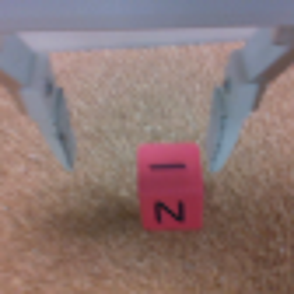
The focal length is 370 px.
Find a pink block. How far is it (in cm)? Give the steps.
Position in the image: (173, 187)
Edge pixels: (169, 145), (169, 229)
Size in the image = 229 - 145 = 84 px
Real size ~ 4.8 cm
Distance from the camera = focal length * real size / size in the image = 370 * 4.8 / 84 = 21.1 cm
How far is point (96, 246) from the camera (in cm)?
21.5
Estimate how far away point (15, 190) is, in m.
0.244
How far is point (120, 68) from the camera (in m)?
0.332
